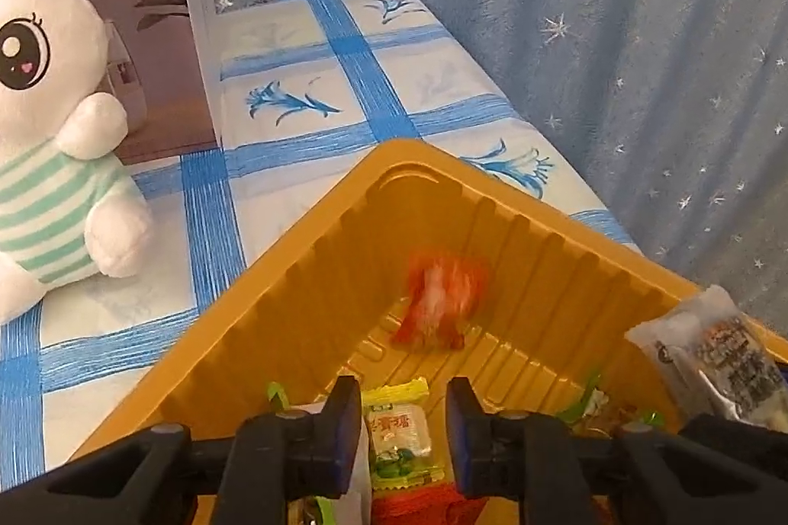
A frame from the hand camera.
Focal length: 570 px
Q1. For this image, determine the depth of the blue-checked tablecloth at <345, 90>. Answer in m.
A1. About 0.381 meters from the camera.

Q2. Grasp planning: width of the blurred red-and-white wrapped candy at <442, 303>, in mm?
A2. I'd say 30 millimeters.

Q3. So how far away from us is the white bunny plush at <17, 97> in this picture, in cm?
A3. Its depth is about 19.0 centimeters.

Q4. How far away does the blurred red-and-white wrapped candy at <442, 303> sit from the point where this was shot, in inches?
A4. Approximately 9.4 inches.

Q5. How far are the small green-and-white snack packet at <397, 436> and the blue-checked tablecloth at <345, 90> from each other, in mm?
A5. 250 millimeters or so.

